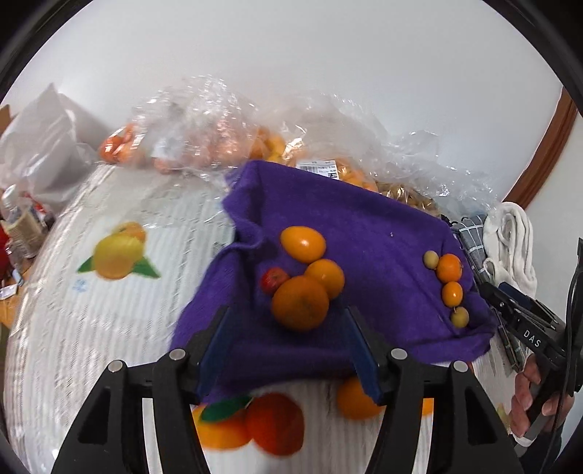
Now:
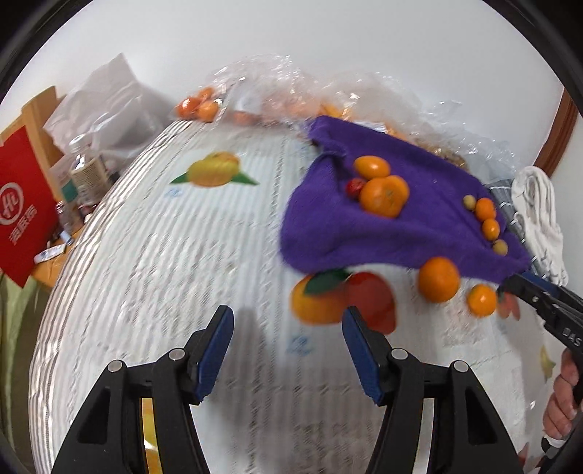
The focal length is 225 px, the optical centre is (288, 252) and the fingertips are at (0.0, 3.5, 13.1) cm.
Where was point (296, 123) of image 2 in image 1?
[222, 171]
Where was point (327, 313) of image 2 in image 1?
[222, 441]
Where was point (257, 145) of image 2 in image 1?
[171, 208]
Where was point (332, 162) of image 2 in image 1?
[237, 256]
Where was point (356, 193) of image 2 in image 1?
[271, 292]
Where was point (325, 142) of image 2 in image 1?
[237, 221]
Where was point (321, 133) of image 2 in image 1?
[238, 202]
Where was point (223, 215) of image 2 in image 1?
[122, 322]
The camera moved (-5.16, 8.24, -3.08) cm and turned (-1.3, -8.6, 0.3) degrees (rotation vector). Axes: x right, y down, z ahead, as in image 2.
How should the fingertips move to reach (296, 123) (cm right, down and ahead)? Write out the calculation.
In image 1: (222, 171)
Lens distortion: too large to triangulate
Depth by eye ≈ 26.2 cm
Right of the camera ≈ 1.1 cm
Down from the camera ≈ -17.2 cm
Offset = (right, down, depth) - fingertips = (1.1, -17.2, 26.2) - (0.0, 3.5, 13.1) = (1.1, -20.7, 13.1) cm
Is that point where the fingertips would close? no
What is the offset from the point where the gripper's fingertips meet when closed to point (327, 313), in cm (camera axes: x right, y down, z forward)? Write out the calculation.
In image 1: (222, 441)
Lens distortion: too large to triangulate
Depth by eye ≈ 14.3 cm
Right of the camera ≈ 2.6 cm
Down from the camera ≈ 4.0 cm
Offset = (right, down, depth) - fingertips = (2.6, 4.0, 14.3) - (0.0, 3.5, 13.1) = (2.6, 0.5, 1.2) cm
Is that point where the fingertips would close? maybe
